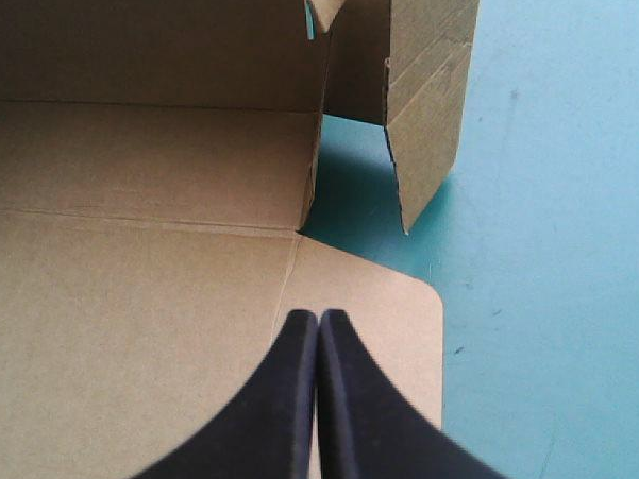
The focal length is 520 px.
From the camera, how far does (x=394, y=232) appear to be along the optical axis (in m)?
0.35

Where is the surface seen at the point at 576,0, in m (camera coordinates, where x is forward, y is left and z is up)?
(0.454, -0.224, 0.209)

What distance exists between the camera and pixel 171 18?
13.74 inches

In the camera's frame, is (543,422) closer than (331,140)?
Yes

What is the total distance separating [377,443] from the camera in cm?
7.1

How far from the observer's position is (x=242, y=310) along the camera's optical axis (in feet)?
1.08

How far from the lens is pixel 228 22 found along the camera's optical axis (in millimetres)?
345

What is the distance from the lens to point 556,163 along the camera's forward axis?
363 millimetres

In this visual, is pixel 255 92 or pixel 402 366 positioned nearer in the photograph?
pixel 402 366

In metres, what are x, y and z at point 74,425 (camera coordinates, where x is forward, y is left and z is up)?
(0.303, 0.138, -0.104)

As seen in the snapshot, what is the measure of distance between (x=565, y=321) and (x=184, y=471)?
0.29 m

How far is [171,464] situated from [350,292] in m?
0.27

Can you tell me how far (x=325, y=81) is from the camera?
355mm

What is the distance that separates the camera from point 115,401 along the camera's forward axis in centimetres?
30.8

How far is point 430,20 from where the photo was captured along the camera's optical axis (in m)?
0.23

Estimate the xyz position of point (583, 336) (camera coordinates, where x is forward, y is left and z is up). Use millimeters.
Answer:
(299, -146, -53)

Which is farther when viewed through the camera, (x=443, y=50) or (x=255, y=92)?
(x=255, y=92)

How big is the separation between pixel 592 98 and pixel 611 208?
10.2 centimetres

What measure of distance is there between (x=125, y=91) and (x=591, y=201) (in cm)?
35.8

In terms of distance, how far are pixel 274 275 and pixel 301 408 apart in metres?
0.26

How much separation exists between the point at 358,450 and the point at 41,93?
0.47m
